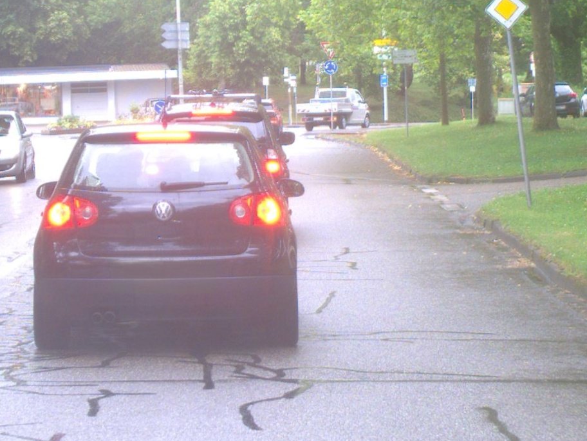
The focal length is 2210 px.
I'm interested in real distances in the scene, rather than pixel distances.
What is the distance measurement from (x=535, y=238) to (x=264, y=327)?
10.9 metres

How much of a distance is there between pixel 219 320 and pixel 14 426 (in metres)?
2.95

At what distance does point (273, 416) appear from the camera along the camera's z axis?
11216 mm

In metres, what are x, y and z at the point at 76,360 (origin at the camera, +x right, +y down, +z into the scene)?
(-1.37, 0.87, 13.88)

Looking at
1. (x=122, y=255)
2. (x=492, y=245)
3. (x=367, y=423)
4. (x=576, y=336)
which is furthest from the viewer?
(x=492, y=245)

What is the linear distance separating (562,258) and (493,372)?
28.7 ft

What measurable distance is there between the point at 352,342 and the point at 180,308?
1590 millimetres

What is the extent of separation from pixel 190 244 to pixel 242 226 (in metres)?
0.37

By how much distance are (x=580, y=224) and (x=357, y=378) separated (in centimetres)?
1324

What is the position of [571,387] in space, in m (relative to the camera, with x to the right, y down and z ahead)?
(1.55, 0.93, 12.34)

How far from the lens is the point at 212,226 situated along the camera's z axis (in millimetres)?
13680

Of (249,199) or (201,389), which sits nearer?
(201,389)

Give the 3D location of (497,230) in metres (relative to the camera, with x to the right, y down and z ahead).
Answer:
(2.54, 0.12, 27.47)

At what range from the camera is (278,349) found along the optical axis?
46.8ft

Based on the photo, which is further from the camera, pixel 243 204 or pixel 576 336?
pixel 576 336

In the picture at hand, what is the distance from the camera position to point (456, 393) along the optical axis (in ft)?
40.2

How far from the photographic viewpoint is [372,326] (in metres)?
16.1

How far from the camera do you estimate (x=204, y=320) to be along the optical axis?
13771mm

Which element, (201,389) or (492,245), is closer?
(201,389)

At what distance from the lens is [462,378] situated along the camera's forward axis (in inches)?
505

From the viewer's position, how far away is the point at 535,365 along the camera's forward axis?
1357 centimetres

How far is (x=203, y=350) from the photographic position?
14.5m

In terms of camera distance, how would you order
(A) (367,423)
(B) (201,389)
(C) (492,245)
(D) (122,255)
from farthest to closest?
1. (C) (492,245)
2. (D) (122,255)
3. (B) (201,389)
4. (A) (367,423)
